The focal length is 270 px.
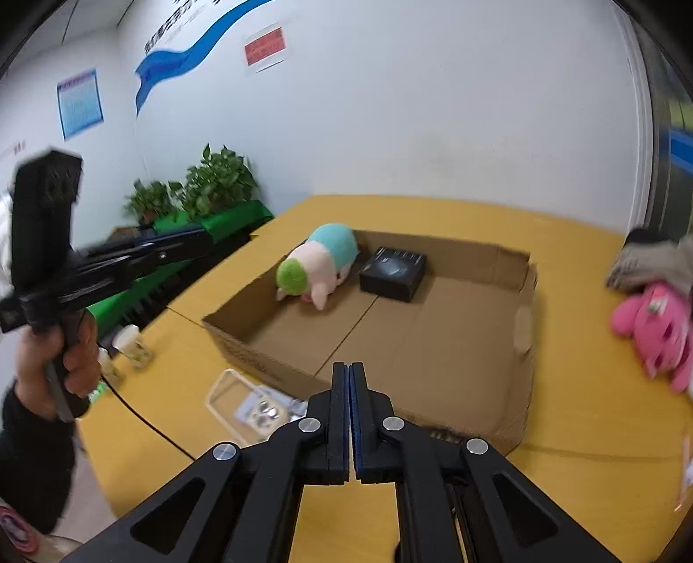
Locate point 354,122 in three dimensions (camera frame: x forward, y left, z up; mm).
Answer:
(873, -33, 584)

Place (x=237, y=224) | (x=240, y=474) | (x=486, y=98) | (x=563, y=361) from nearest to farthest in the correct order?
(x=240, y=474) → (x=563, y=361) → (x=486, y=98) → (x=237, y=224)

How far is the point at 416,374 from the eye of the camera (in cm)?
33.7

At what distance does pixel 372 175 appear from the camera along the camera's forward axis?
976mm

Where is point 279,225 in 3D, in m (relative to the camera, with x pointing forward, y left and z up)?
(0.910, 0.233, 0.195)

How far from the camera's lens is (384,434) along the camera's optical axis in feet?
0.24

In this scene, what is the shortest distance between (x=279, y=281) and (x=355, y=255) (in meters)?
0.17

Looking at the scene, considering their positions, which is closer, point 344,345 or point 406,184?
point 344,345

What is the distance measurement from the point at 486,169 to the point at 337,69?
628mm

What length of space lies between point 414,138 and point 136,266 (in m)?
0.91

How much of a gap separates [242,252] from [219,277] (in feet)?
0.44

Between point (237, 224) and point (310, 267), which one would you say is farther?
point (237, 224)

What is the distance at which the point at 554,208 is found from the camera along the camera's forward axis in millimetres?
682

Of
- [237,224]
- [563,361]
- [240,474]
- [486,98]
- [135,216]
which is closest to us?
[240,474]

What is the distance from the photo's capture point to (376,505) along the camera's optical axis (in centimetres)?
20.8

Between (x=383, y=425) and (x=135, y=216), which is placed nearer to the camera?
(x=383, y=425)

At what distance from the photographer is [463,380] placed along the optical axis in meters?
0.31

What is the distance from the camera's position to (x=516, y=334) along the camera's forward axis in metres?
0.28

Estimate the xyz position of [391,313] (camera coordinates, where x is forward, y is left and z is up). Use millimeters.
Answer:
(444, -75, -53)

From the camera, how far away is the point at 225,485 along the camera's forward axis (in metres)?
0.05

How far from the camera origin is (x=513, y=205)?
0.77m

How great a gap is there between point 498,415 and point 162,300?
1.32 meters

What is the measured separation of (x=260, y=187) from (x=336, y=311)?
3.482 feet
